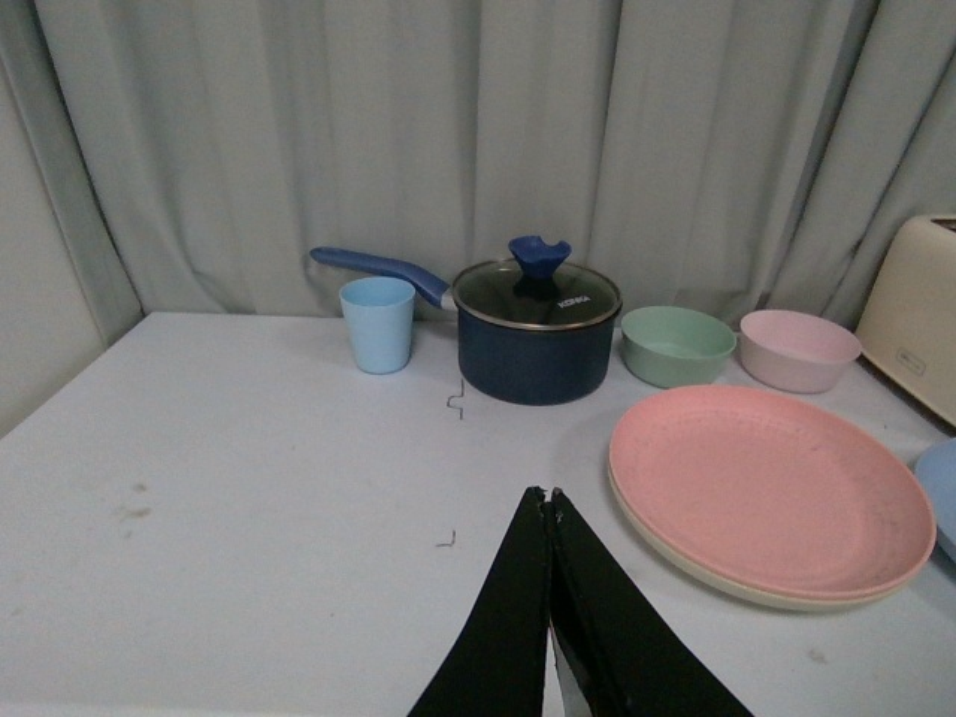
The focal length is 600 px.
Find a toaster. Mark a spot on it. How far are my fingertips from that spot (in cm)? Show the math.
Where the fingertips would meet: pixel (530, 492), depth ≈ 10.2 cm
Toaster: pixel (907, 321), depth ≈ 60.3 cm
Forward = object depth − fingertip depth = 60.3 − 10.2 = 50.1 cm
Right of the fingertips ≈ 43.0 cm
Down from the fingertips ≈ -6.8 cm
Distance = √(forward² + right² + down²) = √(50.1² + 43.0² + (-6.8)²) = 66.4 cm
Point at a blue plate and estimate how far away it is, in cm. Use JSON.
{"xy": [934, 469], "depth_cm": 47.6}
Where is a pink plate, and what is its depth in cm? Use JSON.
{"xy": [765, 493], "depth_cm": 46.8}
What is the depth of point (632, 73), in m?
0.542
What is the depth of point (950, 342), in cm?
55.1
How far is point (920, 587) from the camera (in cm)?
40.2
